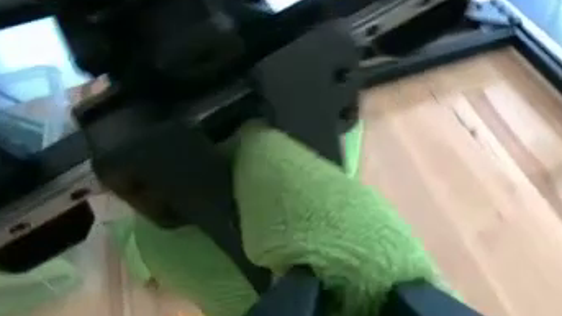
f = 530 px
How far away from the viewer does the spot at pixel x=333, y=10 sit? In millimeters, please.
Approx. 160 mm
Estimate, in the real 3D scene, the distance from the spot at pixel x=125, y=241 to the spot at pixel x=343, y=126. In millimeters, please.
Approx. 433 mm
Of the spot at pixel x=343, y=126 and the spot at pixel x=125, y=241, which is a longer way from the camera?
The spot at pixel x=125, y=241
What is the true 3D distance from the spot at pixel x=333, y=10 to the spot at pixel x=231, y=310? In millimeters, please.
Approx. 93 mm
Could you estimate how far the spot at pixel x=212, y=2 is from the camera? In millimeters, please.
Approx. 147 mm
